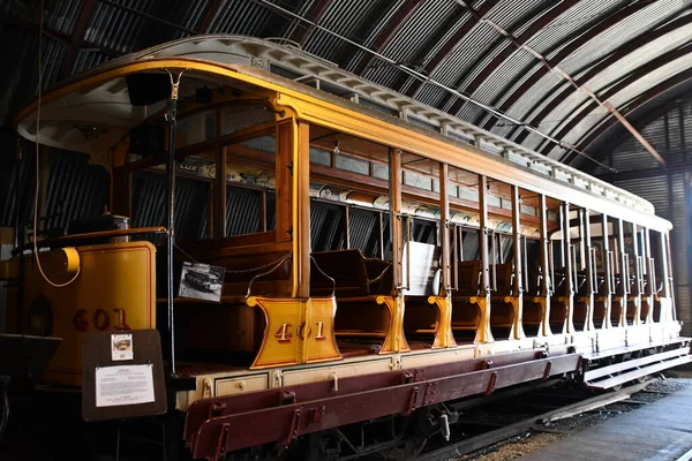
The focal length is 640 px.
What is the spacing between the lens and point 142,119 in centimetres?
493

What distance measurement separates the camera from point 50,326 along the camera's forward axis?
12.1 ft

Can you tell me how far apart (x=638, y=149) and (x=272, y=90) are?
43.1 ft

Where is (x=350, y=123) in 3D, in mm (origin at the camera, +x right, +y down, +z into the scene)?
(28, -744, 4469)

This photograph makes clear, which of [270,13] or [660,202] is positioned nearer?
[270,13]

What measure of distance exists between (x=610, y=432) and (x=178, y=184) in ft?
16.9

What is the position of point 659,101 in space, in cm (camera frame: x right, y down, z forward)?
(706, -290, 1444)

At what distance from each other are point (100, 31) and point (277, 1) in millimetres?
2098

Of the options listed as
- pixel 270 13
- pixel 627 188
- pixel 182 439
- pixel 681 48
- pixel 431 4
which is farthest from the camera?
pixel 627 188

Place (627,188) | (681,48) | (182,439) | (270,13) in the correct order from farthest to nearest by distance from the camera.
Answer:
1. (627,188)
2. (681,48)
3. (270,13)
4. (182,439)

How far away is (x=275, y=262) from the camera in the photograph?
3.97 meters

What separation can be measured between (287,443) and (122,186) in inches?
107

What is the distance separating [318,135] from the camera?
515 centimetres

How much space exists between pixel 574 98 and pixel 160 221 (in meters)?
9.25

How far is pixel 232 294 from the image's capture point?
14.8ft

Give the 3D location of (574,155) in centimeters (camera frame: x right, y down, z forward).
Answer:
(536, -177, 1499)

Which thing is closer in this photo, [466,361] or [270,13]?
[466,361]

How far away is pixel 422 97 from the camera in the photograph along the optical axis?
10211 mm

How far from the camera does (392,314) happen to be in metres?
4.68

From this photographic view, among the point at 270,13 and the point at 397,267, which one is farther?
the point at 270,13

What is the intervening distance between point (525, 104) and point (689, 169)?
4.66m

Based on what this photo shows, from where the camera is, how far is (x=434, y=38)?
30.9 feet

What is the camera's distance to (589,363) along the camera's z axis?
7.57 metres
